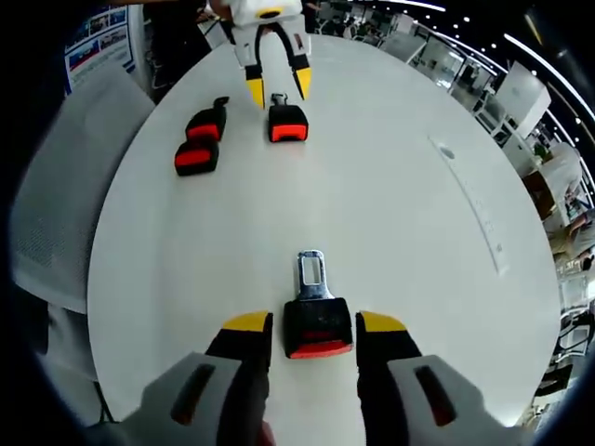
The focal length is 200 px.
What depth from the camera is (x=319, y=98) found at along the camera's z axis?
319 mm

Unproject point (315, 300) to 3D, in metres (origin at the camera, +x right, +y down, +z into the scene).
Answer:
(0.008, 0.052, 0.134)

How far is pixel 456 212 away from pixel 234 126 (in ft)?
1.155

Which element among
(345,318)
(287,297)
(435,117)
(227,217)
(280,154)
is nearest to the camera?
(345,318)

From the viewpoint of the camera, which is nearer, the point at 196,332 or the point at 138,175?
the point at 196,332

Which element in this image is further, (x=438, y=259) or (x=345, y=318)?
(x=438, y=259)

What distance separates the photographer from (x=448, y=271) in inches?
7.20

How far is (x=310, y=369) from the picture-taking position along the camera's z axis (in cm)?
13.0

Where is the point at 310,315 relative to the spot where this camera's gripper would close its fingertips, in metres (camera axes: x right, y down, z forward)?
(0.000, -0.001, 0.001)

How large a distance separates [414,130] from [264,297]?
0.391 metres

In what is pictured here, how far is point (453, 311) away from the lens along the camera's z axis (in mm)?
161

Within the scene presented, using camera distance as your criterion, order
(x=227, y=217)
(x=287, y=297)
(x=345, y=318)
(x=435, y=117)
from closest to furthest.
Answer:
(x=345, y=318), (x=287, y=297), (x=227, y=217), (x=435, y=117)

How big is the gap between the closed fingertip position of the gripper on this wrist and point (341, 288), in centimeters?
5.0

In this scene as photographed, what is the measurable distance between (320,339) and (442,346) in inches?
5.82

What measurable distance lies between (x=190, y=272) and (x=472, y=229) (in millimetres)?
369

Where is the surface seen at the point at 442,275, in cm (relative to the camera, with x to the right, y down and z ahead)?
(15.9, 5.5, 18.0)

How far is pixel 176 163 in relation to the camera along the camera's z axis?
7.21 inches

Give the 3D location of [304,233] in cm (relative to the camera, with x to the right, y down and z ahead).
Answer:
(0.0, 0.6, 18.5)

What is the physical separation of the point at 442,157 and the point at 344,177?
0.781 ft

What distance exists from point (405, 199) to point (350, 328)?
0.173 m

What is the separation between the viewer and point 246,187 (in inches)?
7.99

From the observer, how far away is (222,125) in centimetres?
23.0

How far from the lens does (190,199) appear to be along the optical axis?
189 millimetres

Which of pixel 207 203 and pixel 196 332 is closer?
pixel 196 332

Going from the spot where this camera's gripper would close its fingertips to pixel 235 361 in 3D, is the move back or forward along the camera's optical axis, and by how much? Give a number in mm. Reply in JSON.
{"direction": "back", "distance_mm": 65}

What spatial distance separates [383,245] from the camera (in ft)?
0.619

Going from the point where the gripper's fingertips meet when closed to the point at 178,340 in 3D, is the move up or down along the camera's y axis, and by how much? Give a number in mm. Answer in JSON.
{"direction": "down", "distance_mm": 37}
